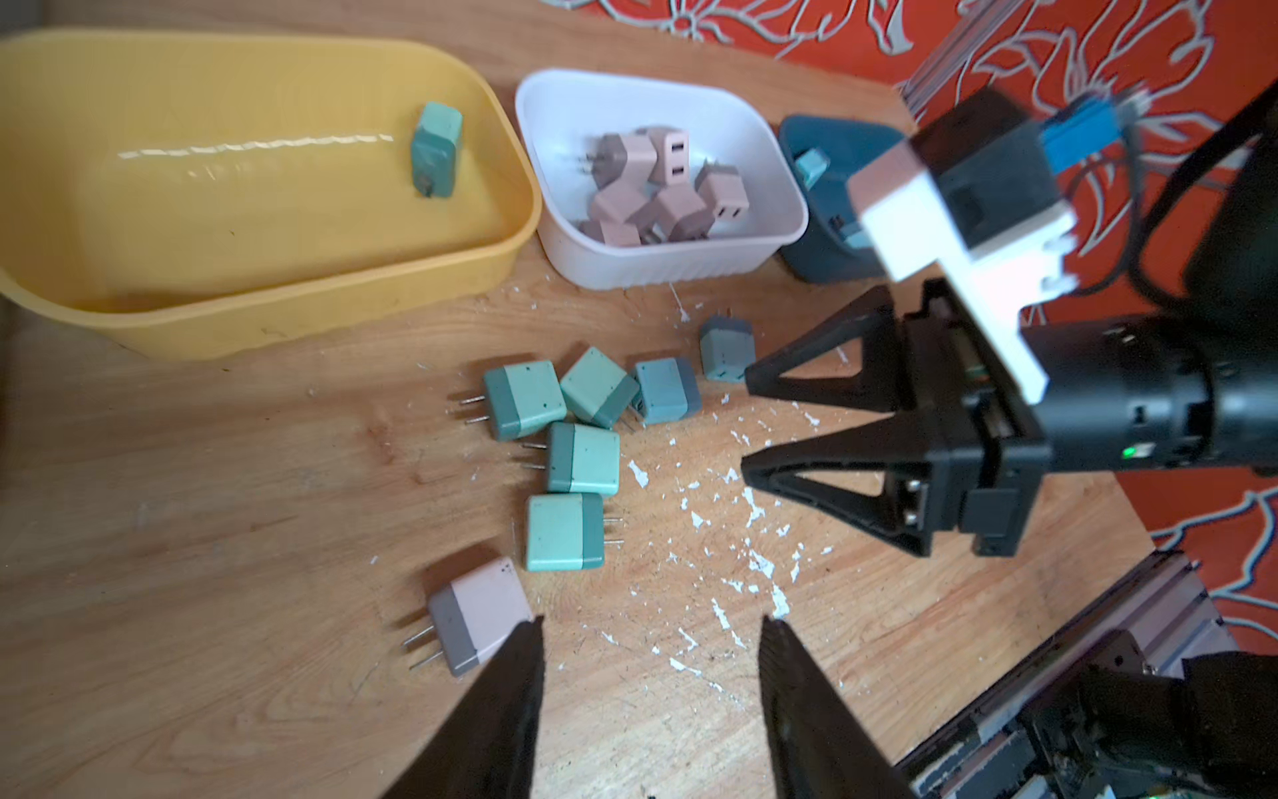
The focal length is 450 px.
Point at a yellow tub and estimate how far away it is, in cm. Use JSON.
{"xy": [215, 218], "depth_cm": 27.4}
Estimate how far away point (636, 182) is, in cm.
40.0
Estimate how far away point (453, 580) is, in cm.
23.7
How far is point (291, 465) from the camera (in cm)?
24.7
